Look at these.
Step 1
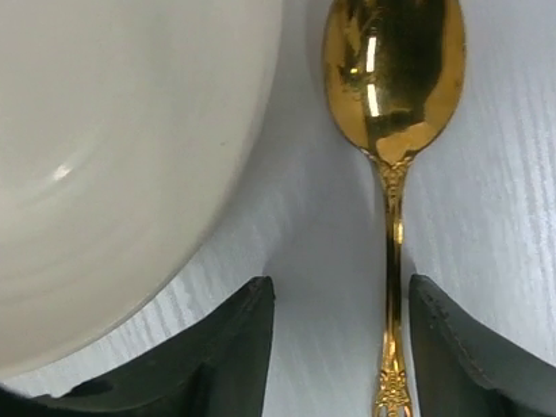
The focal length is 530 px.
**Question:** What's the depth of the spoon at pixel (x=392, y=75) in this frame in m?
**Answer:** ~0.121 metres.

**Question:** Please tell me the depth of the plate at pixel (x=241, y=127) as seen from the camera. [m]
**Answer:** ~0.142 metres.

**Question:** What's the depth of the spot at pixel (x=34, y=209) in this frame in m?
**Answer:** ~0.156 metres.

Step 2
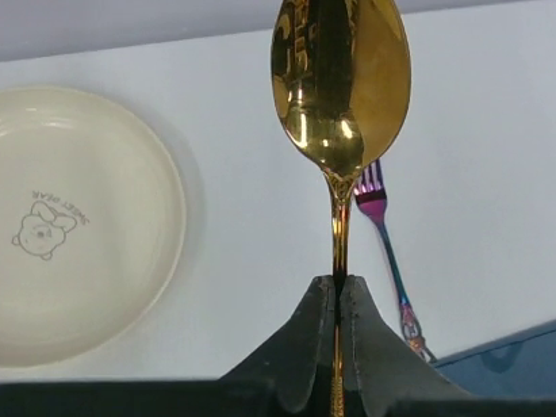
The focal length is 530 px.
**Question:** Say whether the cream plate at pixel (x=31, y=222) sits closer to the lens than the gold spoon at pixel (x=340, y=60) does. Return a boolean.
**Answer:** False

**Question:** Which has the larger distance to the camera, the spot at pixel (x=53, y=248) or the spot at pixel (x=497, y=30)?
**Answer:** The spot at pixel (x=497, y=30).

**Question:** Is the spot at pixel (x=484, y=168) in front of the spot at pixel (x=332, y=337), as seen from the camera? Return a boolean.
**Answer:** False

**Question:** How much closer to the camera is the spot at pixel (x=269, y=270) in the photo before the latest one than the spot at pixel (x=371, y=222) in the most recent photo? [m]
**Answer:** 0.269 metres.

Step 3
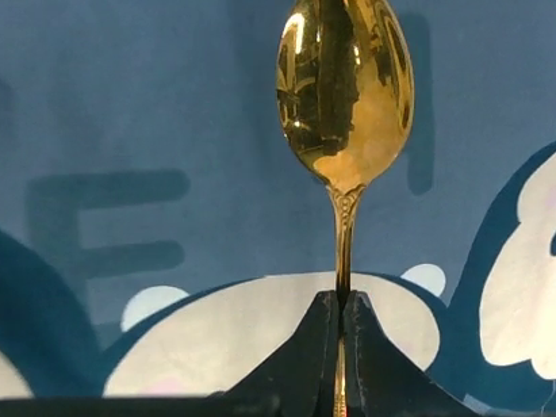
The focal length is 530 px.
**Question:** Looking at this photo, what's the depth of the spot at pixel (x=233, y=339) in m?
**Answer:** ~0.186 metres.

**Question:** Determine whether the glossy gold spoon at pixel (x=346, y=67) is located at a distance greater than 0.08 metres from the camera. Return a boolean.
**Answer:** True

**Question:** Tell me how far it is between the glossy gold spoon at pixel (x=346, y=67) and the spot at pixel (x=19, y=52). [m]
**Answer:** ~0.076 metres.

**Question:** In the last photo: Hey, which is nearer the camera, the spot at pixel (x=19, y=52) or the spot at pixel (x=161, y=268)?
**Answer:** The spot at pixel (x=19, y=52).

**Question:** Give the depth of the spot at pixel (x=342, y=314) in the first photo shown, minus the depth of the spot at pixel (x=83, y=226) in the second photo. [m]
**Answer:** -0.252 metres.

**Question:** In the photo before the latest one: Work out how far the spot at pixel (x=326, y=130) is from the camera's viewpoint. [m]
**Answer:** ~0.131 metres.

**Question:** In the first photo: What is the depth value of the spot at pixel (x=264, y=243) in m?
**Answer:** ~0.149 metres.

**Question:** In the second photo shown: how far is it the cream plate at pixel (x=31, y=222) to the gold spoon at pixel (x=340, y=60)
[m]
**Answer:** ~0.340 metres.

